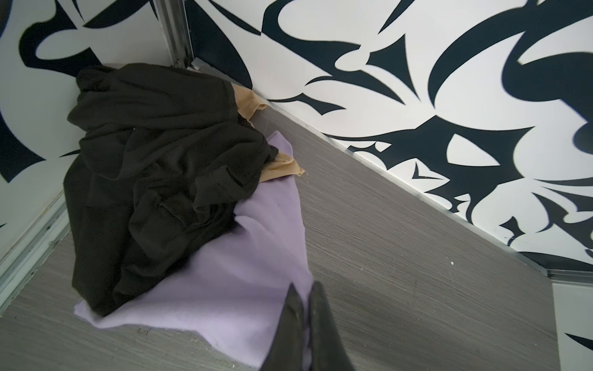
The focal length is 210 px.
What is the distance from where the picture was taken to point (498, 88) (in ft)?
0.97

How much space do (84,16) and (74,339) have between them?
0.38m

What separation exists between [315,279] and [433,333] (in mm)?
290

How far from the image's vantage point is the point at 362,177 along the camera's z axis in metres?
0.48

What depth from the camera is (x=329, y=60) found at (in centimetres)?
34.9

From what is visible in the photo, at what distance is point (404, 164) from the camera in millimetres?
491

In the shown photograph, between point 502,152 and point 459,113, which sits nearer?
point 459,113

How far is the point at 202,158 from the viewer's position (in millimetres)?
279

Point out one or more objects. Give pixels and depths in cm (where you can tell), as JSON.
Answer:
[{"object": "bulky black cloth", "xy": [153, 134], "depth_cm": 26.7}, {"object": "lilac cloth", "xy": [225, 289]}]

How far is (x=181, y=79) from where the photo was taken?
30.2 cm

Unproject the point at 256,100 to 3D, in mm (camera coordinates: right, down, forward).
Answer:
(-98, -154, 435)

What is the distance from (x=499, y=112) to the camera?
1.060 feet

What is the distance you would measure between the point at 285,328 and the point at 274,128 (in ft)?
1.34

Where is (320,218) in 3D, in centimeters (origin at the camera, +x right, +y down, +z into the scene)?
(3.5, 7.7, 42.7)

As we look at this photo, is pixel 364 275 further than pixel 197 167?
Yes

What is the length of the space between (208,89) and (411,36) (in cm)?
29.8

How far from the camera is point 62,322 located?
0.27m

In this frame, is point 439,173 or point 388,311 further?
point 439,173
